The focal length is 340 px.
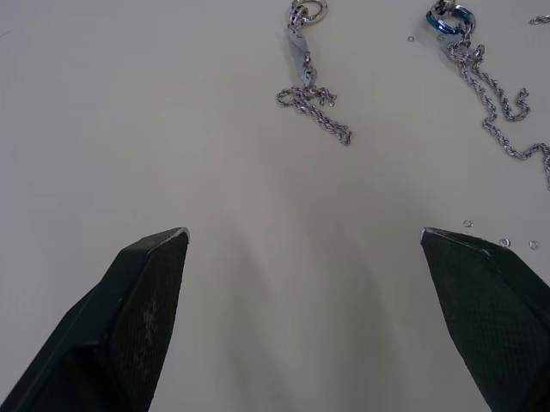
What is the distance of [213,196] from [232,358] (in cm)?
7.1

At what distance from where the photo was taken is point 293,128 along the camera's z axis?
170 millimetres

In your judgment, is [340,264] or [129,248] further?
[340,264]

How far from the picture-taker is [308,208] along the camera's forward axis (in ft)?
0.49

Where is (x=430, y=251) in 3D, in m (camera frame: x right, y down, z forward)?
(0.044, 0.013, 0.094)

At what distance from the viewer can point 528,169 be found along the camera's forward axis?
142 millimetres

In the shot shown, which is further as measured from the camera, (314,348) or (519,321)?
(314,348)

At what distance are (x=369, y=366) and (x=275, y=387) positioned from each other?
0.118ft

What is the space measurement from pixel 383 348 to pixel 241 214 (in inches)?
3.14

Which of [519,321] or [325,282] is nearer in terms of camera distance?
[519,321]

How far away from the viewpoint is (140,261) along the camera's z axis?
70mm

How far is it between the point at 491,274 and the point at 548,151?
11.1 cm

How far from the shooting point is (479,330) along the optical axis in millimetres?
72

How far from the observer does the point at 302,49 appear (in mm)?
163

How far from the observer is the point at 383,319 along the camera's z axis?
0.411 ft

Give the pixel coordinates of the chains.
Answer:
(307, 86)

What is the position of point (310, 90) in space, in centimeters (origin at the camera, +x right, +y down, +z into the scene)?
(1.7, -5.5, 16.0)

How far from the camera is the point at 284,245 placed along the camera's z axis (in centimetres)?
14.5
